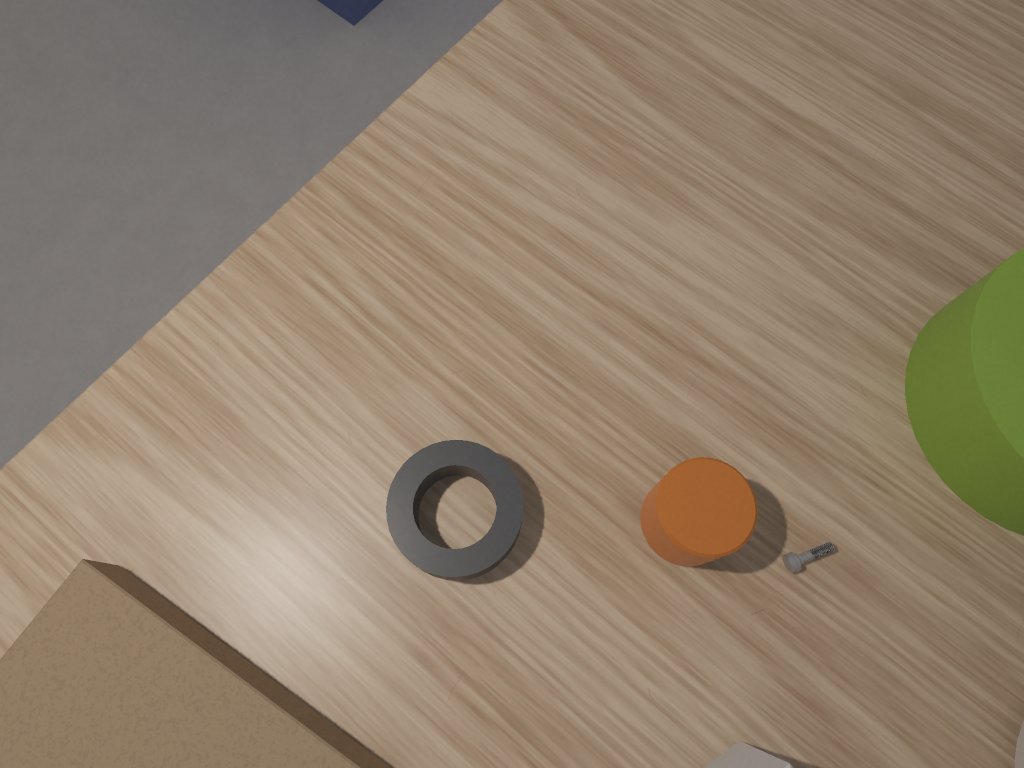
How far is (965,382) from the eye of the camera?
276mm

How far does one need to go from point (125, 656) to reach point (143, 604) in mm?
18

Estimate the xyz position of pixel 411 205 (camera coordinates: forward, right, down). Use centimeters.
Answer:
(34.7, -4.7, -8.4)

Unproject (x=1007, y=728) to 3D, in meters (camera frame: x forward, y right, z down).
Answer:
(0.276, 0.185, 0.128)

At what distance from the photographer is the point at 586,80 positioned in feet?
1.215

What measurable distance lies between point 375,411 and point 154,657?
0.121 metres

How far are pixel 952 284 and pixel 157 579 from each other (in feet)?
1.191

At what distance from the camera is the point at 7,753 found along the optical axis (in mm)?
246

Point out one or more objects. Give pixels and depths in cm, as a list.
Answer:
- cylinder [699,512]: 26.5 cm

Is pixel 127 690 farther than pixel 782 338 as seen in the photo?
No

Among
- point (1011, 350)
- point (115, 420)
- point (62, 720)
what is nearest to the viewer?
point (62, 720)

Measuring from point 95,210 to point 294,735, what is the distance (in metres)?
1.304

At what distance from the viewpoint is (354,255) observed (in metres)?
0.338

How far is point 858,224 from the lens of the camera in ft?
1.132

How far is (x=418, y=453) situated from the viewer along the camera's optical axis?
289 mm

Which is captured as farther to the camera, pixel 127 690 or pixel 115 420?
pixel 115 420

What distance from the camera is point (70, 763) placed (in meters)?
0.245

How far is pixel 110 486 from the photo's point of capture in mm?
303
